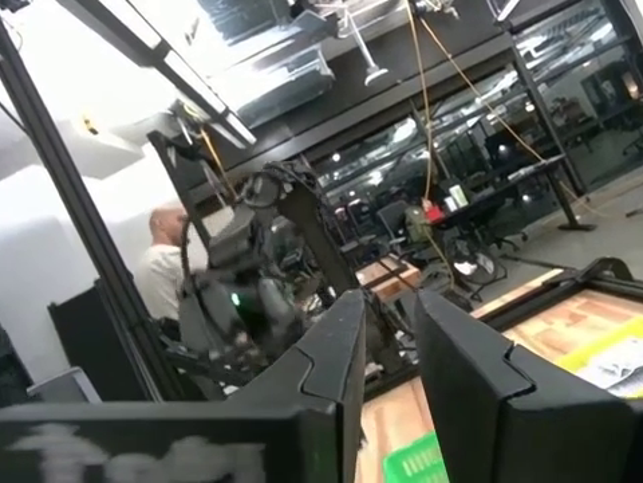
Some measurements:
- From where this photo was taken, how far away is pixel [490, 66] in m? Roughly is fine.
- About 4.4 m from the camera.
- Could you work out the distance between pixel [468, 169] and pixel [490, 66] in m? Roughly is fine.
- The distance is about 1.1 m.
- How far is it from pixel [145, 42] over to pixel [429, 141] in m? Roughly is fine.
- Close to 3.0 m.
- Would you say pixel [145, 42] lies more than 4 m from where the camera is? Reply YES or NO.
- NO
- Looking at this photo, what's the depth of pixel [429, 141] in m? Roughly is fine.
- Maybe 4.4 m.
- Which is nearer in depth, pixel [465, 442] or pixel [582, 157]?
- The nearer one is pixel [465, 442].
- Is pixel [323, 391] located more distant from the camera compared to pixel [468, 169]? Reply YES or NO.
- NO
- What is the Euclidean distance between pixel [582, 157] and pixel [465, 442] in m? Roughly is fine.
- Roughly 5.1 m in a straight line.
